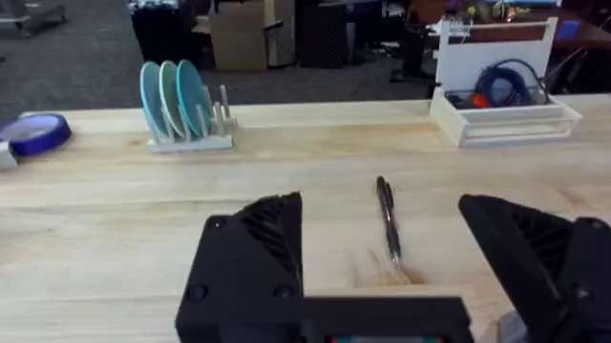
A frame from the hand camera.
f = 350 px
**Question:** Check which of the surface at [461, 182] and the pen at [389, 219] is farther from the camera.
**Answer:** surface at [461, 182]

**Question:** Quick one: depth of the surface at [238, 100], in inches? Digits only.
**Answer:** 107.2

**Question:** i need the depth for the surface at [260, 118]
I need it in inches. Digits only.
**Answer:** 24.1

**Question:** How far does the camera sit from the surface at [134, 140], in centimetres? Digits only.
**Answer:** 56.0

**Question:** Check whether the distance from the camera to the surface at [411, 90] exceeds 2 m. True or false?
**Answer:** True.

